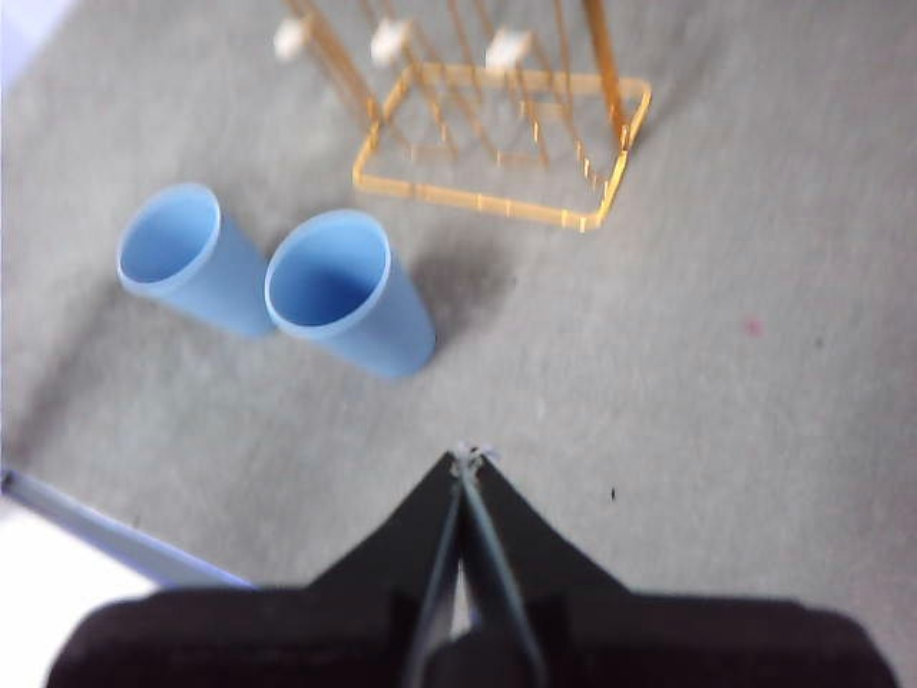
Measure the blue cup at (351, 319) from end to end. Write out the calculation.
Real size ≈ 11.0 cm
Edge pixels: (301, 225), (381, 374)
Size in pixels = sqrt((381 - 301)^2 + (374 - 225)^2) = 169 px
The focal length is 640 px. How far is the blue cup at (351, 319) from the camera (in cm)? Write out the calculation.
Distance = focal length * real size / size in pixels = 640 * 11.0 / 169 = 41.7 cm
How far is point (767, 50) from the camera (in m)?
0.471
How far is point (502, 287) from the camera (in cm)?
46.4
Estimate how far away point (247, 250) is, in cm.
46.5
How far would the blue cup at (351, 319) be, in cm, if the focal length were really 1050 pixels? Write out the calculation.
Distance = focal length * real size / size in pixels = 1050 * 11.0 / 169 = 68.3 cm
